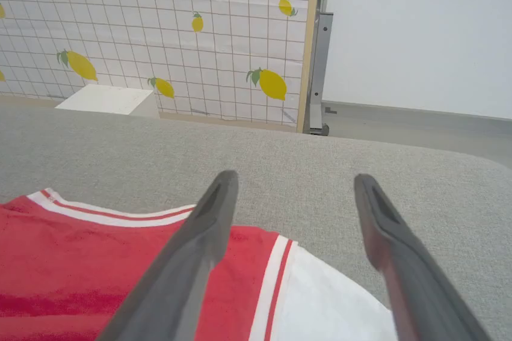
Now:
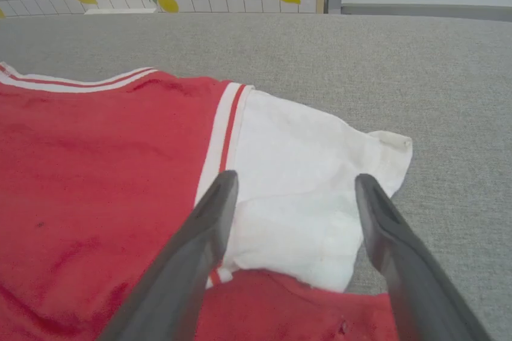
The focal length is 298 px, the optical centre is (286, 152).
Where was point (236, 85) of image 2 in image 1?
hidden
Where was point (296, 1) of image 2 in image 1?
[281, 98]
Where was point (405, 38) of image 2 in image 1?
[366, 170]
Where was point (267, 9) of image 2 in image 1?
[255, 101]
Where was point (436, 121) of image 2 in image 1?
hidden
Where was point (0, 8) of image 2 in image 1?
[2, 73]
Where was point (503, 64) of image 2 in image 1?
[445, 202]
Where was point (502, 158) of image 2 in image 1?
hidden
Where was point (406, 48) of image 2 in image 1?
hidden
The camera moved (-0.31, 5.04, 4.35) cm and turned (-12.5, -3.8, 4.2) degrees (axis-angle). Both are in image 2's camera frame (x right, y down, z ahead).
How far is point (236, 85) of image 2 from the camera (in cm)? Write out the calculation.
Same point in image 1: hidden, so can't triangulate
Estimated depth ≈ 21.3 cm
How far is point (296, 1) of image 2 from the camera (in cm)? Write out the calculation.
Same point in image 1: (281, 98)
Lens distortion: small
With the camera's turn undone = (281, 98) rotated by (12.5, 3.8, -4.2) degrees = (294, 27)
Parallax in y = 27 - 1 = 26 px
Pixels from centre = 27 - 152 = -125 px
Depth = (focal length · move down - pixels from centre · move ahead) / parallax = (298 · 5.04 - (-125) · 4.35) / 26 = (1501.92 - (-543.75)) / 26 = 2045.67 / 26 = 78.7 cm
